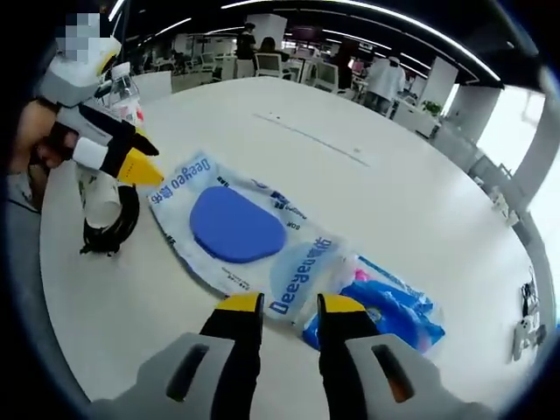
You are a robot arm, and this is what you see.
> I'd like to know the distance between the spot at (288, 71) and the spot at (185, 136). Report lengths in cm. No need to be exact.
283 cm.
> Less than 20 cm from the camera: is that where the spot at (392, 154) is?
No.
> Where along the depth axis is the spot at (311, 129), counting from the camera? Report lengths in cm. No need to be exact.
39 cm.
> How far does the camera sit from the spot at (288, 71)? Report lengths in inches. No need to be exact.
89 in.
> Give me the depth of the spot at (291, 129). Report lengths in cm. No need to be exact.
37 cm.
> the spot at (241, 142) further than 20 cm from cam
Yes.
